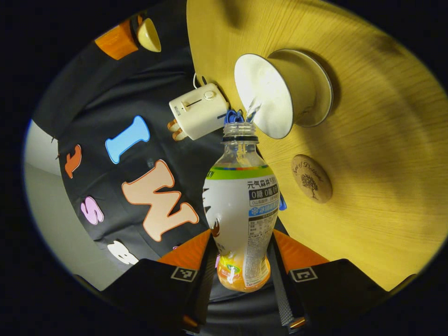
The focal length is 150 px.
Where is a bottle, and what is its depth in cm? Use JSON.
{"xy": [241, 189], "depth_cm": 9.1}
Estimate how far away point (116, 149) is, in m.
0.59
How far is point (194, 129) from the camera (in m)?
0.42
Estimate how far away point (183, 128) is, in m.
0.38
